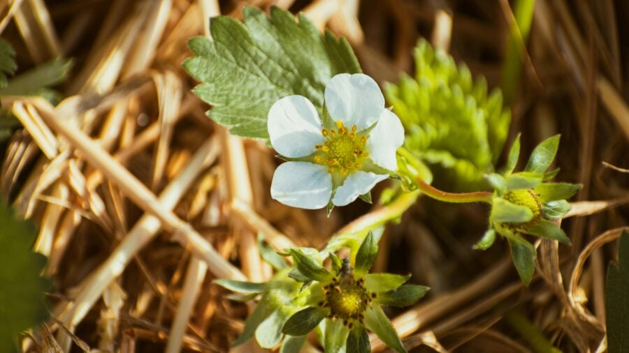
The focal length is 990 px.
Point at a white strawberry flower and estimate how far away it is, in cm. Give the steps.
Location: (334, 144)
Edges: (272, 197), (383, 101)
Span in pixels = √((383 - 272)² + (197 - 101)²) = 147 px
Physical span ≈ 2.5 cm
Distance from the camera = focal length × physical span / span in pixels = 990 × 2.5 / 147 = 16.8 cm
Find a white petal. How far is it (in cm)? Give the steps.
Location: (294, 127)
Edges: (287, 96), (301, 156)
Span in pixels = √((301 - 287)² + (156 - 96)²) = 62 px
Physical span ≈ 1.0 cm
Distance from the camera = focal length × physical span / span in pixels = 990 × 1.0 / 62 = 16.0 cm
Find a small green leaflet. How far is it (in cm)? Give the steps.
Location: (264, 65)
Edges: (193, 77), (349, 47)
Span in pixels = √((349 - 193)² + (77 - 47)²) = 159 px
Physical span ≈ 3.0 cm
Distance from the camera = focal length × physical span / span in pixels = 990 × 3.0 / 159 = 18.7 cm
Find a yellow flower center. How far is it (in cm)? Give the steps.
Location: (346, 297)
Edges: (344, 263), (350, 328)
Span in pixels = √((350 - 344)² + (328 - 263)²) = 65 px
Physical span ≈ 1.1 cm
Distance from the camera = focal length × physical span / span in pixels = 990 × 1.1 / 65 = 16.8 cm
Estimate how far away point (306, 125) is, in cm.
17.0
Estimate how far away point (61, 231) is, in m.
0.209
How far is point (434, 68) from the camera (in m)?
0.221
